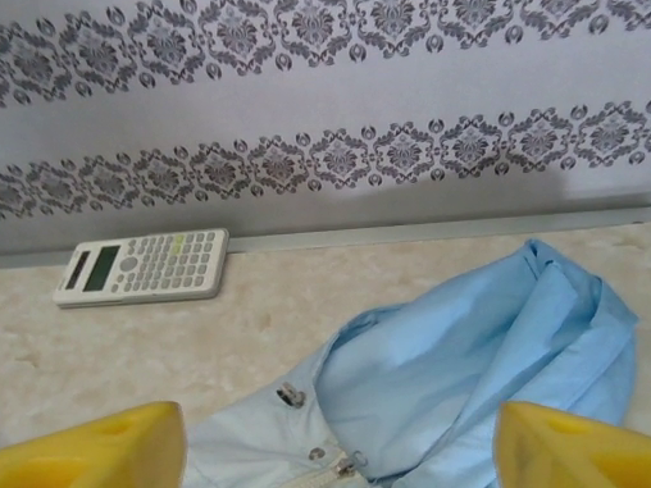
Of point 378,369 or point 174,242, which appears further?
point 174,242

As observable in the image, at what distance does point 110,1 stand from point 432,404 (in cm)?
37.6

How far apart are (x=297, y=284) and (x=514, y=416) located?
39.4 cm

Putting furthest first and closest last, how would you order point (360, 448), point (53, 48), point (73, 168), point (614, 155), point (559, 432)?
point (73, 168) → point (614, 155) → point (53, 48) → point (360, 448) → point (559, 432)

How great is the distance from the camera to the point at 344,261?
1.587ft

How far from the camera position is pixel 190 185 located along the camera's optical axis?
508 mm

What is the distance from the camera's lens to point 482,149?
0.452 meters

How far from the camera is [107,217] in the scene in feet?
1.808

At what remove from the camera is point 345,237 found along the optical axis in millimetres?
522

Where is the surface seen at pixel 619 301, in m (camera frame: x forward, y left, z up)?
(0.347, -0.206, -0.041)

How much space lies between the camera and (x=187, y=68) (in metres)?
0.412

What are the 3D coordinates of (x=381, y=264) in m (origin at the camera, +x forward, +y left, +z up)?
(0.473, -0.052, -0.019)

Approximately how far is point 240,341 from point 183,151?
185 millimetres

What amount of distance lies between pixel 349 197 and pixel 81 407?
1.004 feet

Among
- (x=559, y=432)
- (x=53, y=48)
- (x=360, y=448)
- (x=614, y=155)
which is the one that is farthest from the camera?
(x=614, y=155)

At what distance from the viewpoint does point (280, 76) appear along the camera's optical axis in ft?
1.348

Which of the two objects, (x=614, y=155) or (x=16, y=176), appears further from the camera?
(x=16, y=176)

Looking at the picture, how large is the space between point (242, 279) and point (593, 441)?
0.435 m

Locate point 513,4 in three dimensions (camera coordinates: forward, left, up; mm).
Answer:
(353, -135, 172)

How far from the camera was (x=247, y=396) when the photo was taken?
383mm

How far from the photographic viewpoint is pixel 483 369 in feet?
1.186

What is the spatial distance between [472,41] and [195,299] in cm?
33.0

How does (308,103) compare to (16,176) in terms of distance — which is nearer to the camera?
(308,103)
